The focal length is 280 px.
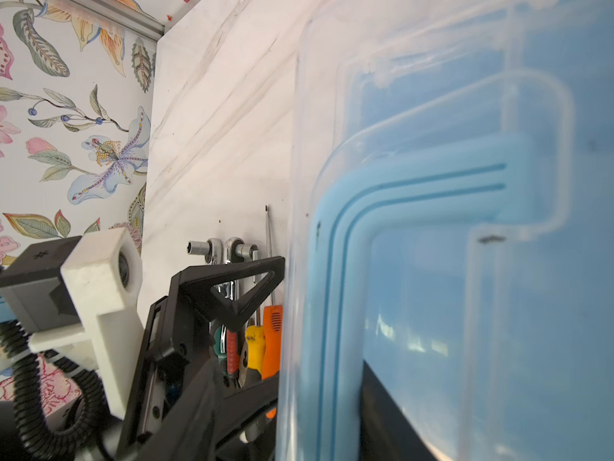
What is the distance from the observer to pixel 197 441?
72 mm

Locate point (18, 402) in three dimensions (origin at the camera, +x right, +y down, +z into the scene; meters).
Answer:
(-0.144, 0.081, 0.129)

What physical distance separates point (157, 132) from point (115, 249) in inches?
19.97

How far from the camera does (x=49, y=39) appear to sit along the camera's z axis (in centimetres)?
46.3

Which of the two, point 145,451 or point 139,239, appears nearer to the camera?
point 145,451

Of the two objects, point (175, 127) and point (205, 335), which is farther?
point (175, 127)

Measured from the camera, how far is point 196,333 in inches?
7.72

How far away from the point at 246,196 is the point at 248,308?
0.150m

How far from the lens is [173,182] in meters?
0.479

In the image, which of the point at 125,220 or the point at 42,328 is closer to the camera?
the point at 42,328

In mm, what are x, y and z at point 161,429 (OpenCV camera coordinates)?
(-35, 44, 64)

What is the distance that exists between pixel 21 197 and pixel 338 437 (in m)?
0.677

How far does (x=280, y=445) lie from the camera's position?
8.8cm

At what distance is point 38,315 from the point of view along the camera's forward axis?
0.376ft

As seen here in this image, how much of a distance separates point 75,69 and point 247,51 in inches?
16.64

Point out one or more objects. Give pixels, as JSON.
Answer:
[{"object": "clear lid", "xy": [433, 93]}]

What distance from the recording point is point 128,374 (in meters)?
0.147

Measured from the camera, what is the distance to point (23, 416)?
0.130 metres
